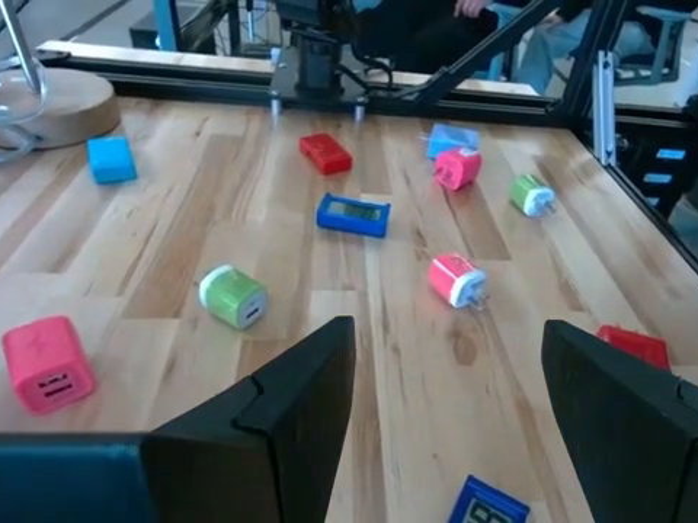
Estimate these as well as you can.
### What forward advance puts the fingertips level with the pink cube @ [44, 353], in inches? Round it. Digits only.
5

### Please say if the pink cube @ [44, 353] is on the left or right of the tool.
left

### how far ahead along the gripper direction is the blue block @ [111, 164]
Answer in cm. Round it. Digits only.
34

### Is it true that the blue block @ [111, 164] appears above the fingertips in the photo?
yes

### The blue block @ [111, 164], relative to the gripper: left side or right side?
left

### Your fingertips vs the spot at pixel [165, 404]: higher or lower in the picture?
higher

